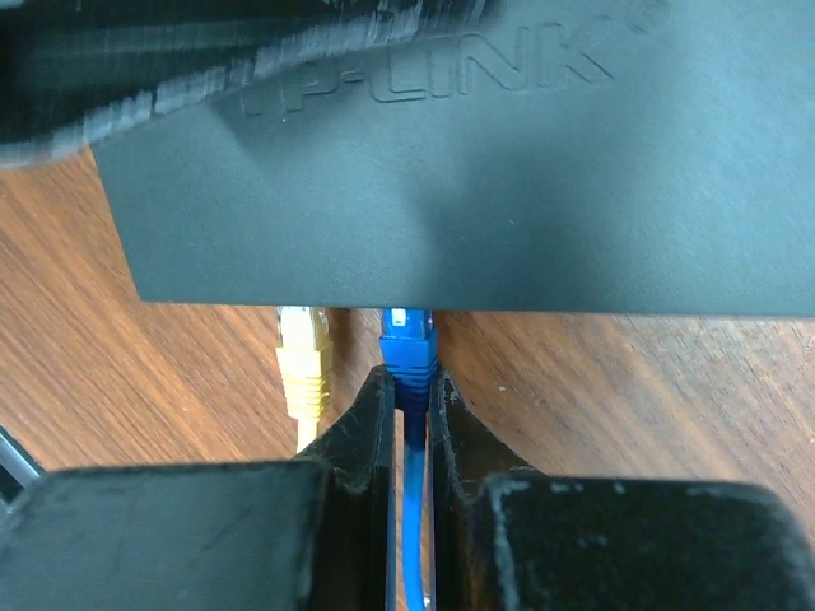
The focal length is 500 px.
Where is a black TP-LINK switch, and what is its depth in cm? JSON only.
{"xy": [484, 191], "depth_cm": 10.4}
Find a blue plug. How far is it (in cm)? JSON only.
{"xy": [408, 344], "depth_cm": 12.7}
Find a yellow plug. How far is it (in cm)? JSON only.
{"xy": [303, 350], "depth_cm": 14.3}
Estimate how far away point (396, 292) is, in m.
0.116
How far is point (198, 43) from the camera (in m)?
0.072
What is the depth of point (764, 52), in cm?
8.6
